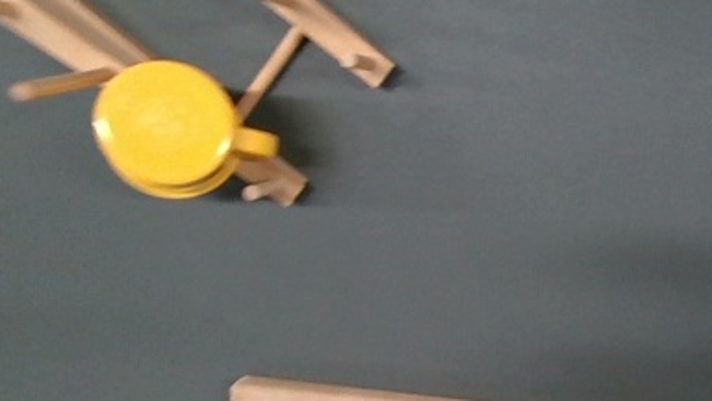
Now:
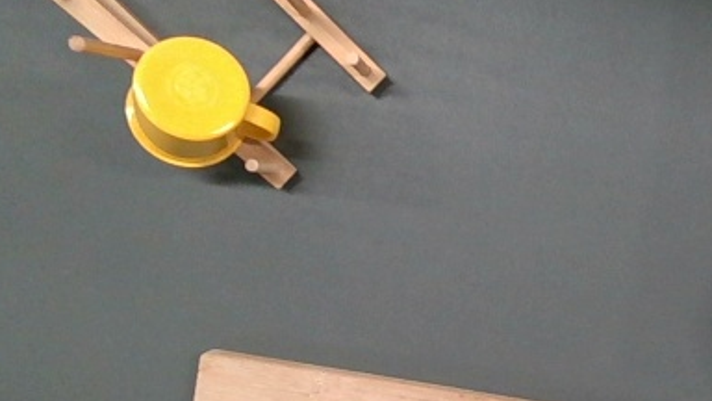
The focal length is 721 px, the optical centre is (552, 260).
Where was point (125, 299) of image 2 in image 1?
[146, 330]
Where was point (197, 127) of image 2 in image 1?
[178, 167]
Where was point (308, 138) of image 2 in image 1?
[314, 144]
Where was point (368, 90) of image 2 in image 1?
[374, 85]
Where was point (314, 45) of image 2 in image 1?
[305, 39]
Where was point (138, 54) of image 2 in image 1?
[105, 78]
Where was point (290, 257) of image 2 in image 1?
[311, 276]
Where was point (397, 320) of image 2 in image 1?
[434, 337]
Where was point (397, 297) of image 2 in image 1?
[432, 313]
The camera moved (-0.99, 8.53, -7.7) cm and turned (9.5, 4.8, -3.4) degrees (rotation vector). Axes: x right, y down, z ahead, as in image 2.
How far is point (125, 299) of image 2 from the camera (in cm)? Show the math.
Same point in image 1: (146, 330)
Lens distortion: small
With the camera's turn undone = (146, 330) rotated by (-9.5, -4.8, 3.4) degrees = (41, 433)
Shift in y = 433 - 299 = 134 px
Pixels from centre = 433 - 260 = 173 px
Depth = (focal length * move down - pixels from centre * move ahead) / shift = (721 * 8.53 - 173 * (-7.7)) / 134 = (6150.13 - (-1332.1)) / 134 = 7482.23 / 134 = 55.8 cm
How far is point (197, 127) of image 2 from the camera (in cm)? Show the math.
Same point in image 1: (178, 167)
Lens distortion: small
With the camera's turn undone = (178, 167) rotated by (-9.5, -4.8, 3.4) degrees = (105, 261)
Shift in y = 261 - 127 = 134 px
Pixels from centre = 261 - 260 = 1 px
Depth = (focal length * move down - pixels from centre * move ahead) / shift = (721 * 8.53 - 1 * (-7.7)) / 134 = (6150.13 - (-7.7)) / 134 = 6157.83 / 134 = 46.0 cm
